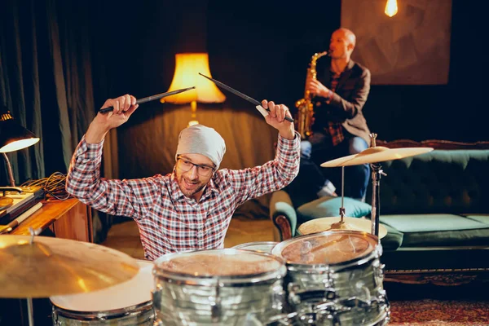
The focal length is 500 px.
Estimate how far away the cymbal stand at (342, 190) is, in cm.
223.4
